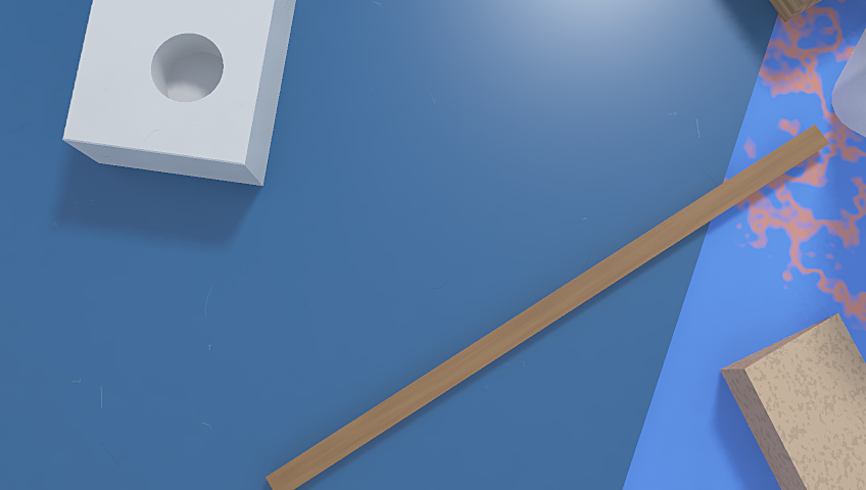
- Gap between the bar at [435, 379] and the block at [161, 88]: 9.4 centimeters
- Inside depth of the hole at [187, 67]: 1.8 centimeters
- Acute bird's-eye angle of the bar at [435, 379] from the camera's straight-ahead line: 57 deg
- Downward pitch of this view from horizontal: 81 deg
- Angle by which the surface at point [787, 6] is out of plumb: 0 deg
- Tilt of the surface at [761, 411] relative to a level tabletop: 89 deg
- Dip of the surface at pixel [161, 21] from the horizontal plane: 0 deg
